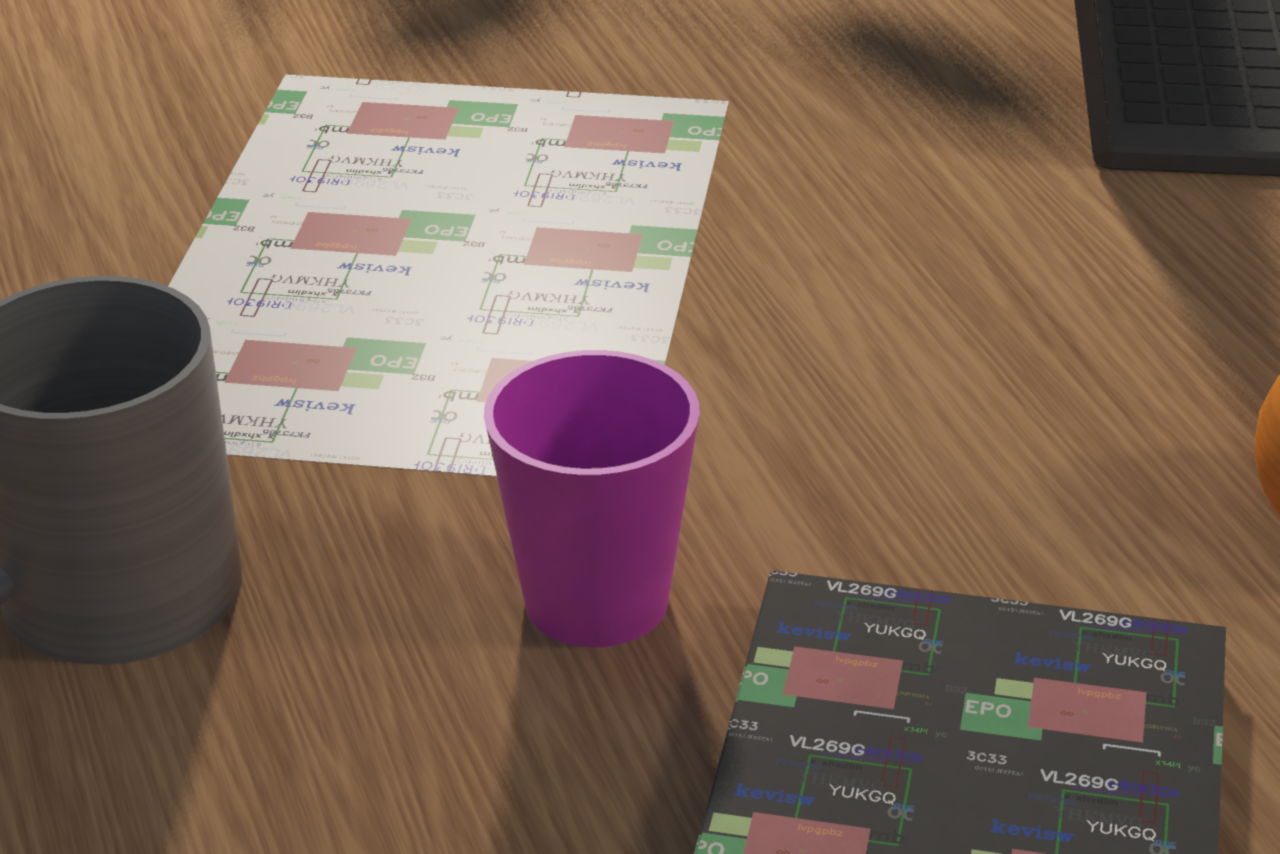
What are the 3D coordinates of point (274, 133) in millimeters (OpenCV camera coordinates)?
(-165, -133, 1131)

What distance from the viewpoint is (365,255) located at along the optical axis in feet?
3.427

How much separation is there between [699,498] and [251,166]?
1.024 feet

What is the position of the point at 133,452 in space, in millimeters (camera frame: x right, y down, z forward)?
(-160, 8, 791)

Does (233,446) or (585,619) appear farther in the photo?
(233,446)

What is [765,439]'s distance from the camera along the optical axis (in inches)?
36.85

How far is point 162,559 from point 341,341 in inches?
7.61

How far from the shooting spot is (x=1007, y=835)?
2.436 ft

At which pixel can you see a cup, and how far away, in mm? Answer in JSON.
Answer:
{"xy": [593, 518], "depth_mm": 798}

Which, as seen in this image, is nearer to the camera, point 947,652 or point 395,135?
point 947,652

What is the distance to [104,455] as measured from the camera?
0.787 m

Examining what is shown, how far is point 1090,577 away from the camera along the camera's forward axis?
86.8 cm

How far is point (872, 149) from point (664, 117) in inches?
3.84

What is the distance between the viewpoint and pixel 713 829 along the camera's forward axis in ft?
2.447

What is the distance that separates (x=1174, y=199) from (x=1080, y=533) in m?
0.243

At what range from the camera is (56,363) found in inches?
33.67

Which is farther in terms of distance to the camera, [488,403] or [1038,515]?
[1038,515]

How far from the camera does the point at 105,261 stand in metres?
1.043
